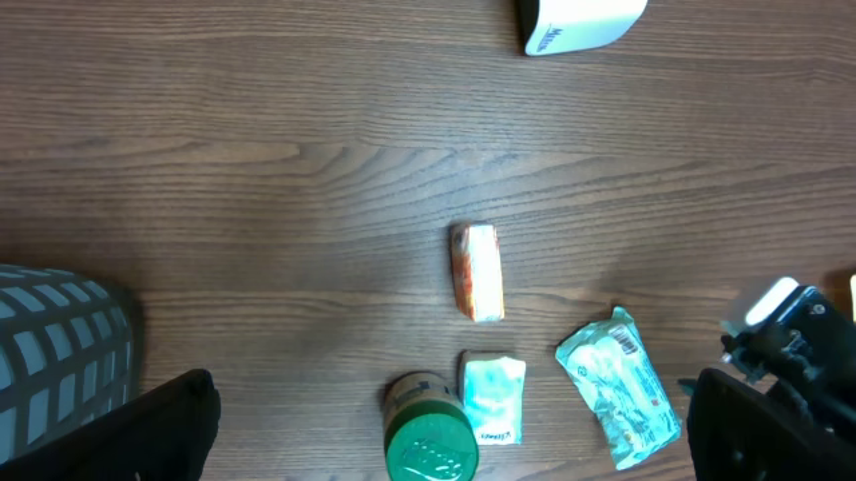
[request] need distance the pale green printed packet at column 602, row 356 to the white barcode label at column 619, row 333
[reply] 2.5 centimetres.
[request] In the real world, how long is the pale green printed packet at column 602, row 356?
[reply] 11.8 centimetres.
[request] What width must the gripper clear to close on the pale green printed packet at column 602, row 356?
[reply] 6.3 centimetres.
